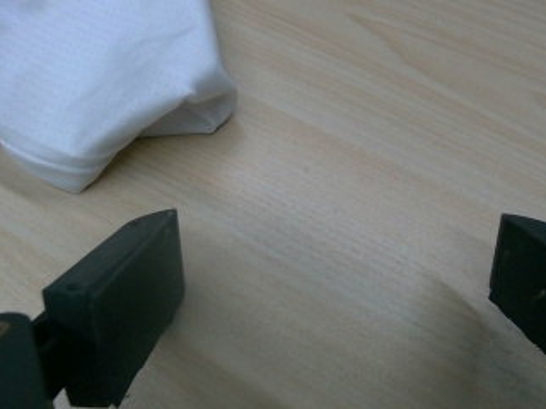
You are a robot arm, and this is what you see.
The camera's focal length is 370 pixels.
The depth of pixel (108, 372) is 7cm.
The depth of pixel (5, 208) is 13cm.
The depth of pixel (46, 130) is 13cm.
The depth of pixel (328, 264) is 11cm.
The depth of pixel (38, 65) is 15cm.
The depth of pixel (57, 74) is 14cm.
